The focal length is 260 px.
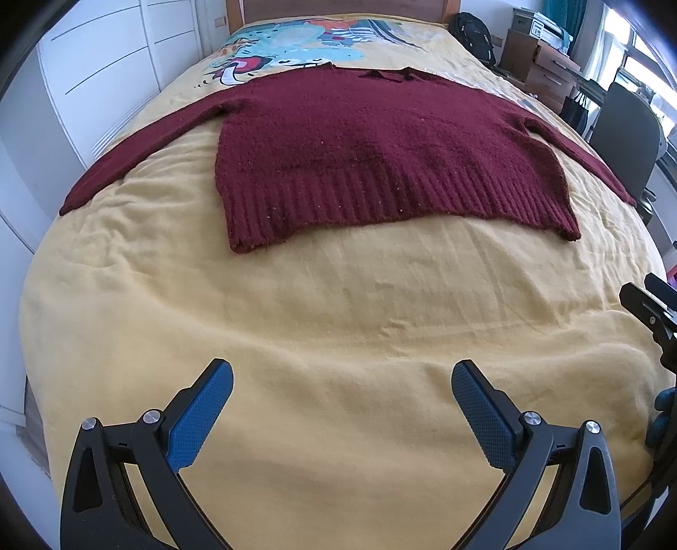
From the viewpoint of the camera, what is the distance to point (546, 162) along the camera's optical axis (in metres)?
0.248

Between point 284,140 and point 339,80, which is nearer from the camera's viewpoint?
point 284,140

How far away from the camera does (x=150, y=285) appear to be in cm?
18.5

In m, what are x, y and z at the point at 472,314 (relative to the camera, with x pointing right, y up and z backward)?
(0.098, -0.022, -0.175)

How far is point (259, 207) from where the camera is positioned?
0.209 m

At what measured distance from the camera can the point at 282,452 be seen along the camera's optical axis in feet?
0.420

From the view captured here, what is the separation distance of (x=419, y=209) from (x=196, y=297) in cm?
19.7

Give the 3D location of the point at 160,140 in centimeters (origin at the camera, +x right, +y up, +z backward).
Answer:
(-28.0, 22.4, -28.6)

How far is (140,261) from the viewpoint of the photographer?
7.74 inches

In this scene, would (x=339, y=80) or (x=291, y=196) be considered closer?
(x=291, y=196)

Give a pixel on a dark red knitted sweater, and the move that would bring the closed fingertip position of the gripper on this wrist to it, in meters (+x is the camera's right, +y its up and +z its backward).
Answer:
(381,152), offset (0.040, 0.164, -0.100)

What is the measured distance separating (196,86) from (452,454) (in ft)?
2.681

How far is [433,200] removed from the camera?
0.209 meters

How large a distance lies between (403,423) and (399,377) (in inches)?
1.16

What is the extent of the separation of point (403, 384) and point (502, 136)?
353 mm

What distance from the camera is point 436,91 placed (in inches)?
13.25

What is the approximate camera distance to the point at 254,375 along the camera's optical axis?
0.152m

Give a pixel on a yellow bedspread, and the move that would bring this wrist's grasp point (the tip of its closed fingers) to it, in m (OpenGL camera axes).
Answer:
(339, 330), offset (-0.001, 0.004, -0.041)

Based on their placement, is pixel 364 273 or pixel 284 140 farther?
pixel 284 140
